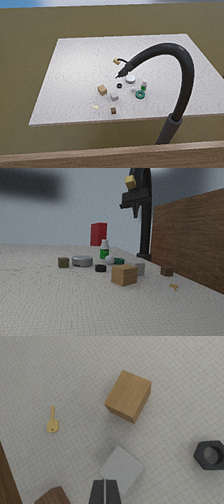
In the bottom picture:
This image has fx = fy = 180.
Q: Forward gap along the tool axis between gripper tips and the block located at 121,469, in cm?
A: About 12.4 cm.
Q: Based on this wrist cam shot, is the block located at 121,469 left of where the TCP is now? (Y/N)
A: N.
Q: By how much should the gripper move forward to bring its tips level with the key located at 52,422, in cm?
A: About 22.6 cm.
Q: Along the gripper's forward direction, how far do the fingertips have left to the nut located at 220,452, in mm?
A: About 138 mm.
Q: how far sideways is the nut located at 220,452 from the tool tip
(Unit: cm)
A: Right 15.9 cm.
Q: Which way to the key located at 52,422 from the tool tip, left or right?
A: Left.
